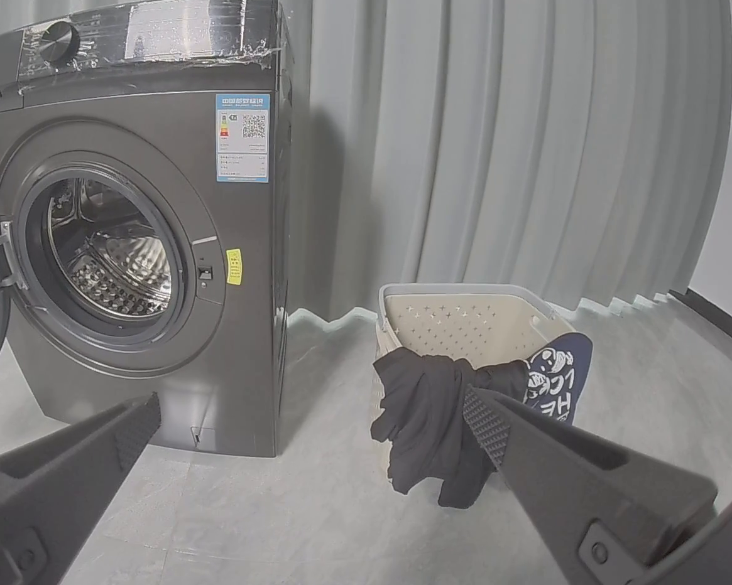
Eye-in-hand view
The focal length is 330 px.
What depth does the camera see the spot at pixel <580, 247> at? ~125.3 centimeters.
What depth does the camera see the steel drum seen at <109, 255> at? ~67.2 centimeters.
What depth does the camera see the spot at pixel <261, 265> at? ~43.6 centimeters.
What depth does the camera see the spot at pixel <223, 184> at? ~37.0 centimeters.
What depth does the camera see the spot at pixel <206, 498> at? ~57.1 centimeters.
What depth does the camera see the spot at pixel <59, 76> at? ~24.4 centimeters.
